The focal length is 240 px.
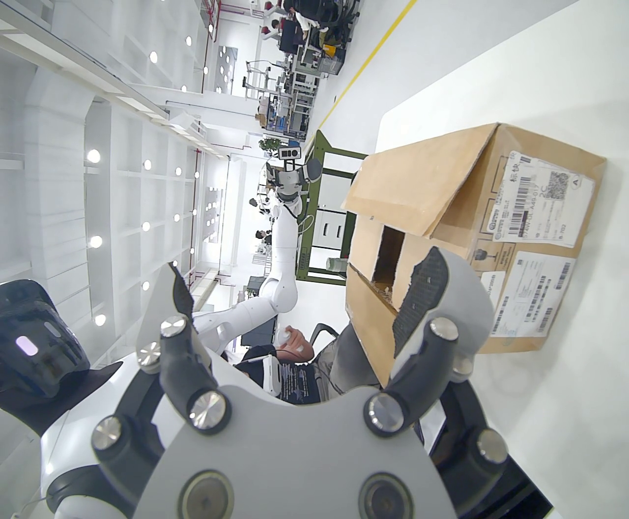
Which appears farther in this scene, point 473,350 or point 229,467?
point 473,350

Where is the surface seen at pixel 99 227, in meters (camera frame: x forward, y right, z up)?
(4.496, -4.031, 0.432)

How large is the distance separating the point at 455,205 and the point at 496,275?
0.085 m

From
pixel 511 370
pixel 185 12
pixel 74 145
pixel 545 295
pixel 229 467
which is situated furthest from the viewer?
pixel 185 12

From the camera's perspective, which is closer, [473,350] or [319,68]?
[473,350]

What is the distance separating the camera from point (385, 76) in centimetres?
223.7

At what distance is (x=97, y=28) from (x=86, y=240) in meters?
3.557

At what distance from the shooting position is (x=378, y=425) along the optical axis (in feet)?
0.164

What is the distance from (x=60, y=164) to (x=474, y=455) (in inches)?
218.45

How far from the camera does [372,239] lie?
0.444m

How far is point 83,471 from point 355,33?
493.9cm

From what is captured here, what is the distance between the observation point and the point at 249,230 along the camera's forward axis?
22.826ft

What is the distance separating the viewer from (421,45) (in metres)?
1.633

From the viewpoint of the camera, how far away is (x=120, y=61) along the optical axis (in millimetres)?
3895

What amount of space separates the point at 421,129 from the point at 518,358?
51.4 cm

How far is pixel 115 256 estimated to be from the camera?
4756 mm

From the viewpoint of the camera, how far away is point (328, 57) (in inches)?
164.75

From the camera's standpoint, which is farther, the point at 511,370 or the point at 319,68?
the point at 319,68

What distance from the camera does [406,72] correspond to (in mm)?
1841

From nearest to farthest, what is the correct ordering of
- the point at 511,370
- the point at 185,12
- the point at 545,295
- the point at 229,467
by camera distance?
the point at 229,467 < the point at 545,295 < the point at 511,370 < the point at 185,12

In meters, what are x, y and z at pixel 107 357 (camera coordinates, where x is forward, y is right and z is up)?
(4.593, -3.997, -2.208)

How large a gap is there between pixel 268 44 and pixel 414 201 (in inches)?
303.26

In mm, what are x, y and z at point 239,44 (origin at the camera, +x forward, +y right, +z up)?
(6056, -1737, 5537)
